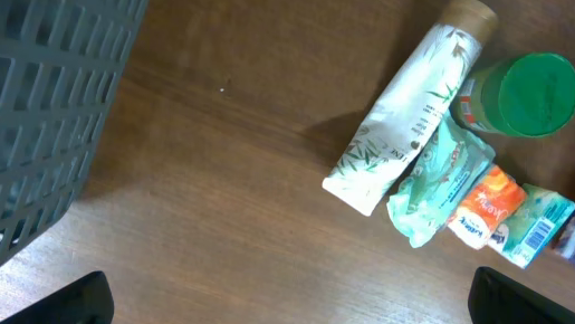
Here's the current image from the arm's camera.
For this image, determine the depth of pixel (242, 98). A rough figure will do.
36 centimetres
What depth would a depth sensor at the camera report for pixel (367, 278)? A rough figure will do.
39 centimetres
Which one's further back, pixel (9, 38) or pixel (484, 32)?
pixel (484, 32)
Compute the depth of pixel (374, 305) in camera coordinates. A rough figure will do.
39 centimetres
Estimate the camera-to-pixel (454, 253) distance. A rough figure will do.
39 centimetres
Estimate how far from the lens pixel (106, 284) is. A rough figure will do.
10 centimetres
